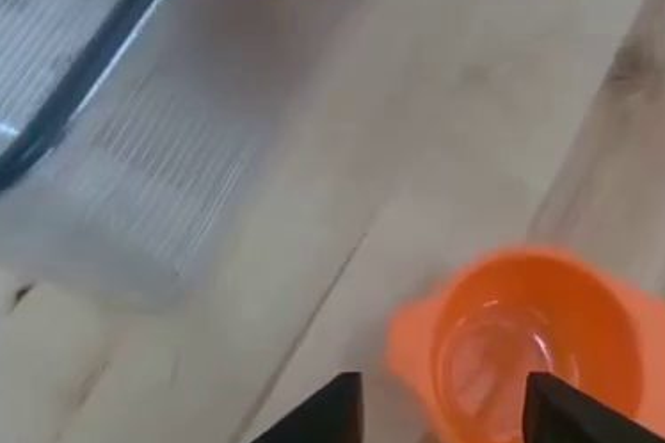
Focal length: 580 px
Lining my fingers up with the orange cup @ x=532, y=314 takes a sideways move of 3 cm to the right.
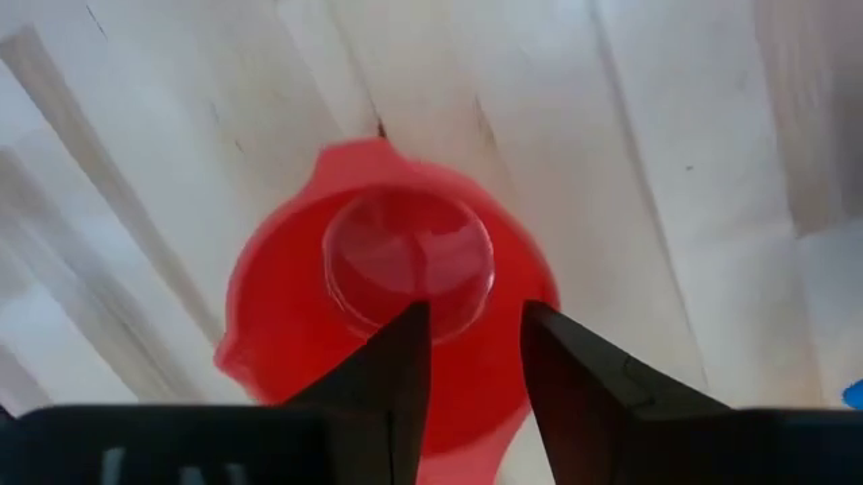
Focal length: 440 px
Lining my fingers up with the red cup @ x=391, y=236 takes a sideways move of 3 cm to the left.
